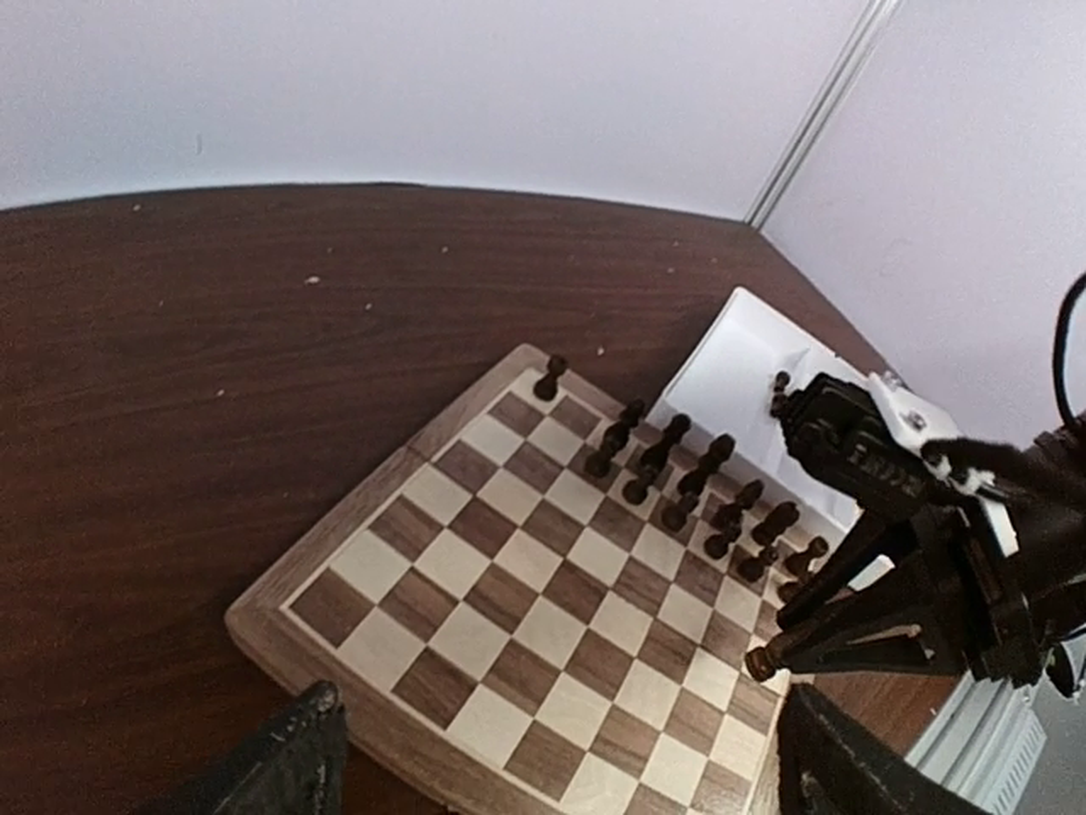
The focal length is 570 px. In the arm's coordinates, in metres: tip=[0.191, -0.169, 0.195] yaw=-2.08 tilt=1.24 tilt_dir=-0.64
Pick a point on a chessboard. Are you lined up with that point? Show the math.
Chessboard: pixel (530, 646)
Where the gripper would land if lowered vertically: (420, 810)
Gap right in the picture ≈ 0.040 m
Gap up in the picture ≈ 0.086 m
Picture right, in the arm's axes = (cos(yaw), sin(yaw)) = (cos(-2.08), sin(-2.08)) = (-0.487, -0.873)
Picture up, in the arm's axes = (-sin(yaw), cos(yaw)) = (0.873, -0.487)
Move = gap right * picture right + gap up * picture up = 0.040 * (-0.487, -0.873) + 0.086 * (0.873, -0.487) = (0.056, -0.077) m
Target = tip + move = (0.191, -0.169) + (0.056, -0.077) = (0.247, -0.246) m
Length of the move = sqrt(0.056^2 + (-0.077)^2) = 0.095 m
Lined up (within 0.02 m)? 0.095 >= 0.02, so no
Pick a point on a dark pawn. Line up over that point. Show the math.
Dark pawn: pixel (545, 389)
Where the gripper would land if lowered vertically: (420, 810)
Gap right in the picture ≈ 0.040 m
Gap up in the picture ≈ 0.263 m
Picture right, in the arm's axes = (cos(yaw), sin(yaw)) = (cos(-2.08), sin(-2.08)) = (-0.487, -0.873)
Picture up, in the arm's axes = (-sin(yaw), cos(yaw)) = (0.873, -0.487)
Move = gap right * picture right + gap up * picture up = 0.040 * (-0.487, -0.873) + 0.263 * (0.873, -0.487) = (0.210, -0.163) m
Target = tip + move = (0.191, -0.169) + (0.210, -0.163) = (0.401, -0.332) m
Length of the move = sqrt(0.210^2 + (-0.163)^2) = 0.266 m
Lined up already (within 0.02 m)? 0.266 >= 0.02, so no
